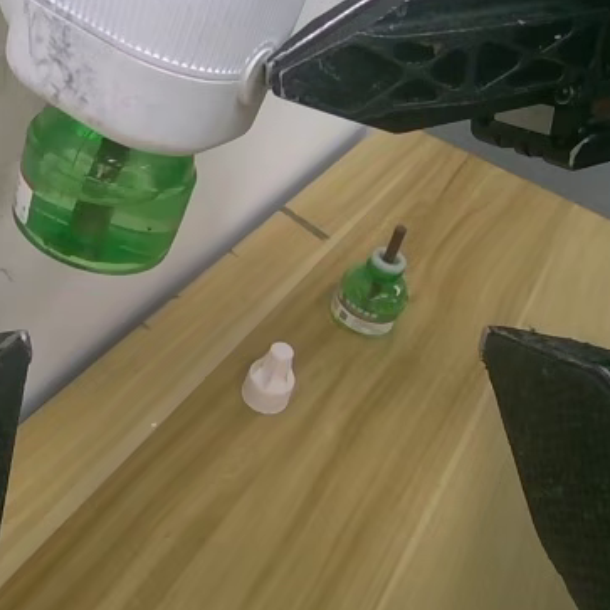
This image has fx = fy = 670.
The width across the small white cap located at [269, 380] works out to 2.4cm.
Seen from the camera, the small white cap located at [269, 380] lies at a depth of 34.4cm.
